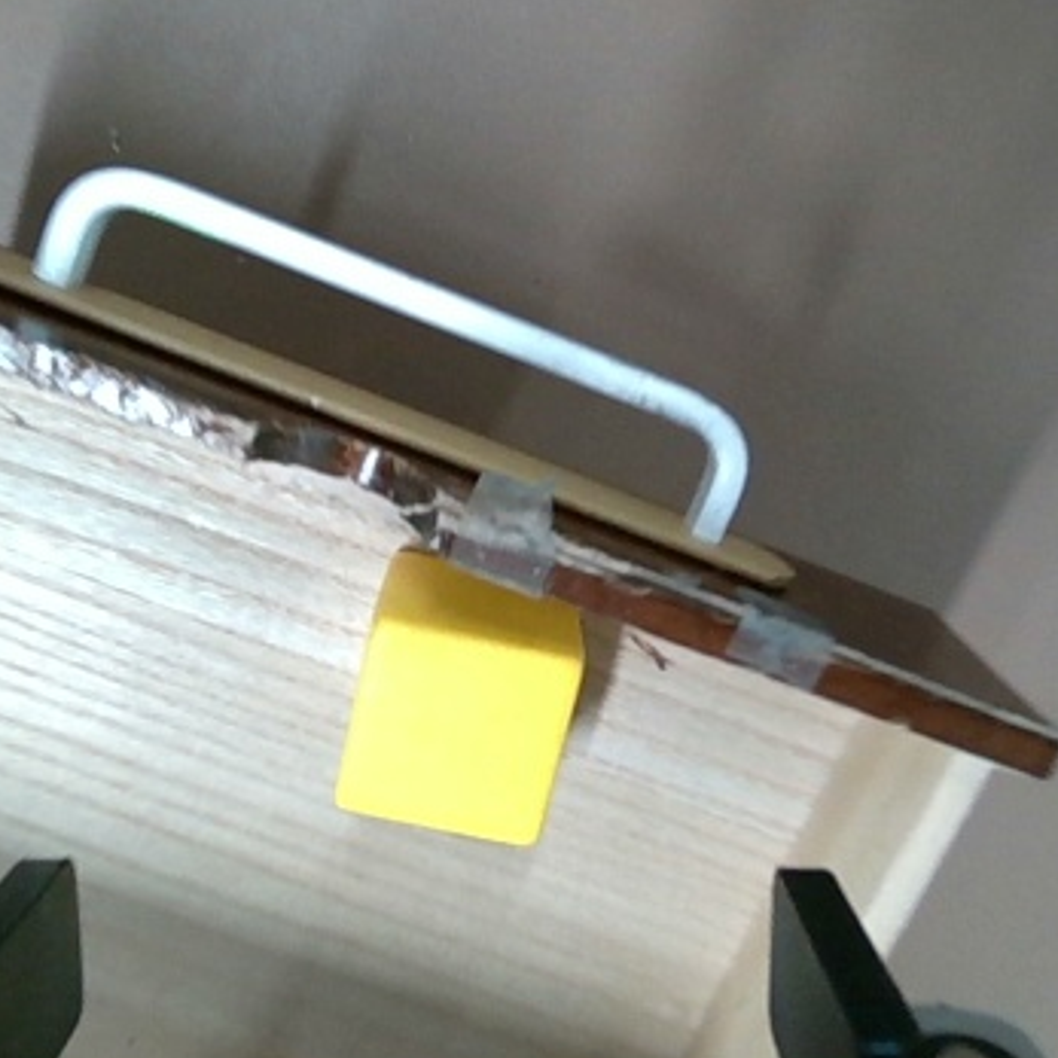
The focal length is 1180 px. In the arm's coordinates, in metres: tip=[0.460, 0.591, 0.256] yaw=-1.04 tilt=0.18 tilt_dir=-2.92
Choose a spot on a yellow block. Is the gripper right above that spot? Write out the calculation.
Yellow block: pixel (468, 684)
Going straight down, the gripper lands at: (516, 424)
Error right in the image: about -0.005 m
Error up in the image: about -0.018 m
Image right, in the arm's axes = (cos(yaw), sin(yaw)) = (cos(-1.04), sin(-1.04)) = (0.506, -0.862)
Image up, in the arm's axes = (-sin(yaw), cos(yaw)) = (0.862, 0.506)
Move = error right * image right + error up * image up = -0.005 * (0.506, -0.862) + (-0.018) * (0.862, 0.506) = (-0.018, -0.005) m
New position = tip + move = (0.460, 0.591) + (-0.018, -0.005) = (0.442, 0.586) m
Length of the move = sqrt((-0.018)^2 + (-0.005)^2) = 0.019 m
Lined up (within 0.02 m)? 0.019 < 0.02, so yes
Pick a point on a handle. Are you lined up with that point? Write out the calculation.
Handle: pixel (96, 196)
Going straight down, the gripper lands at: (516, 424)
Error right in the image: about -0.084 m
Error up in the image: about 0.089 m
Image right, in the arm's axes = (cos(yaw), sin(yaw)) = (cos(-1.04), sin(-1.04)) = (0.506, -0.862)
Image up, in the arm's axes = (-sin(yaw), cos(yaw)) = (0.862, 0.506)
Move = error right * image right + error up * image up = -0.084 * (0.506, -0.862) + 0.089 * (0.862, 0.506) = (0.034, 0.117) m
New position = tip + move = (0.460, 0.591) + (0.034, 0.117) = (0.494, 0.708) m
Length of the move = sqrt(0.034^2 + 0.117^2) = 0.122 m
Lined up (within 0.02 m)? 0.122 >= 0.02, so no
